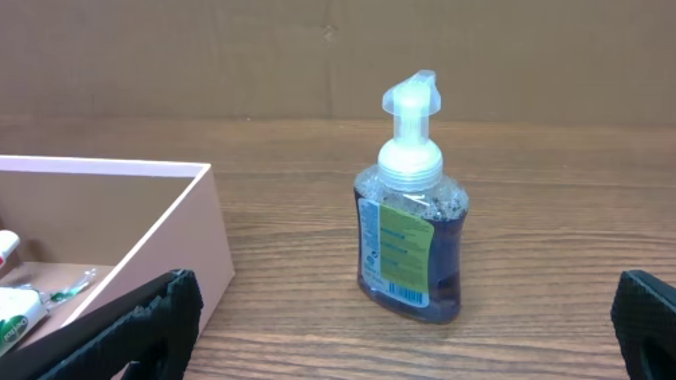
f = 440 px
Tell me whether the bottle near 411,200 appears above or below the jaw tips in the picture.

Above.

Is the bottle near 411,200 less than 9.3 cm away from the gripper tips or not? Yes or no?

No.

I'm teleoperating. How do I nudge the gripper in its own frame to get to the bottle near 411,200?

Right: 0.6 cm, down: 8.1 cm, forward: 16.3 cm.

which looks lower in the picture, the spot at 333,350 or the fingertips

The spot at 333,350.

